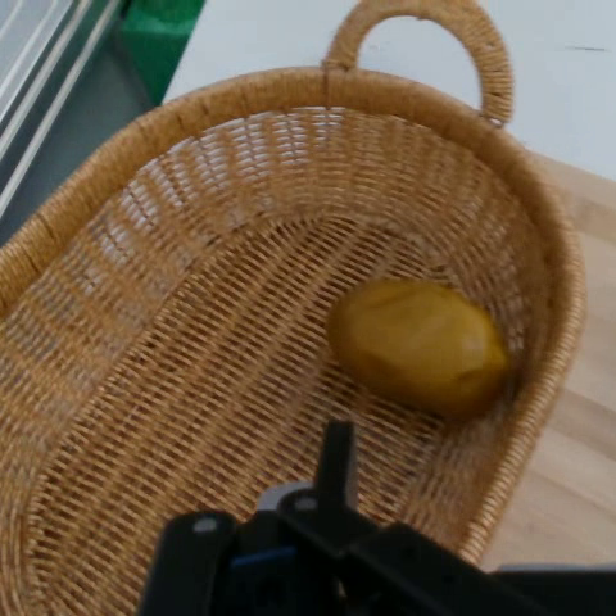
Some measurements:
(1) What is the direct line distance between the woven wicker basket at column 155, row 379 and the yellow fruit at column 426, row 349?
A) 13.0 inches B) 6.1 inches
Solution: B
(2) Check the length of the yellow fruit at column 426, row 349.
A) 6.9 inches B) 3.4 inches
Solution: B
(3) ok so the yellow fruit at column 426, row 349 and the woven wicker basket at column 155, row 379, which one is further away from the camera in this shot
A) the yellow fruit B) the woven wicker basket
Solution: B
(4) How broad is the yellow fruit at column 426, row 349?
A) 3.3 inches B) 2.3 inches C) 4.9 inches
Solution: B
